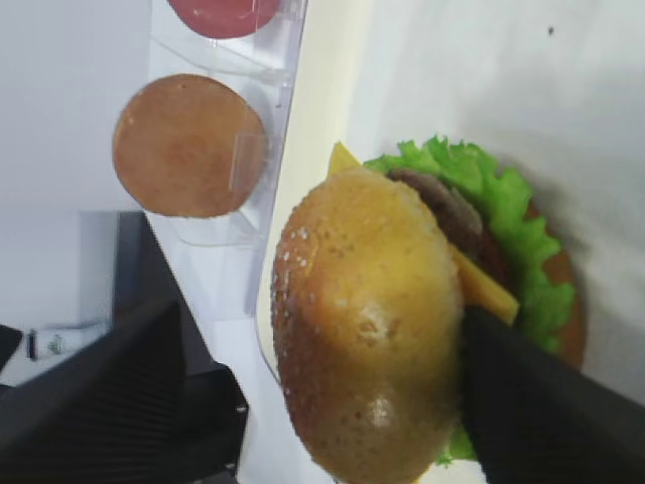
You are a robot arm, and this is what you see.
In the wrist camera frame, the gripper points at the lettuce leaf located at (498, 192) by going up.
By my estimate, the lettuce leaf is 15 cm from the camera.
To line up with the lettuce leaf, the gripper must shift right.
